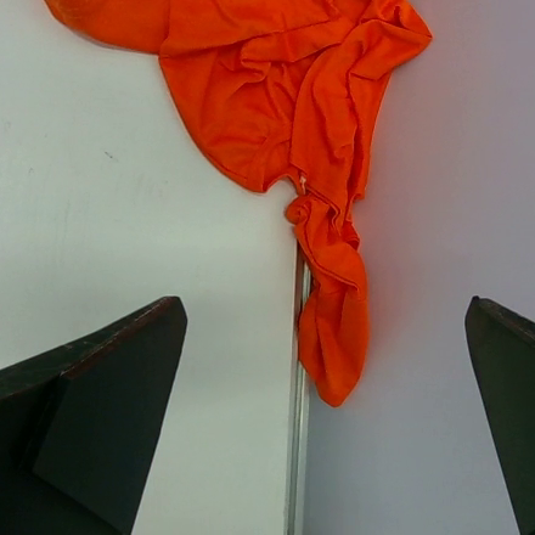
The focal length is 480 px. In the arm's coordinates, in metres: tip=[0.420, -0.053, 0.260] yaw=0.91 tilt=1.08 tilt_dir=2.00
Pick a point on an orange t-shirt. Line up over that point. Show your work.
Orange t-shirt: pixel (279, 45)
Going straight down, the gripper lands at: (97, 282)
Offset right in the image ≈ 0.142 m
Offset up in the image ≈ 0.208 m
Image right, in the arm's axes = (cos(yaw), sin(yaw)) = (cos(0.91), sin(0.91)) = (0.614, 0.790)
Image up, in the arm's axes = (-sin(yaw), cos(yaw)) = (-0.790, 0.614)
Move = offset right · image right + offset up · image up = 0.142 · (0.614, 0.790) + 0.208 · (-0.790, 0.614) = (-0.077, 0.240) m
New position = tip + move = (0.420, -0.053) + (-0.077, 0.240) = (0.343, 0.187) m
Distance to move = √((-0.077)² + 0.240²) = 0.252 m
Lined up already (within 0.02 m)? 0.252 ≥ 0.02, so no
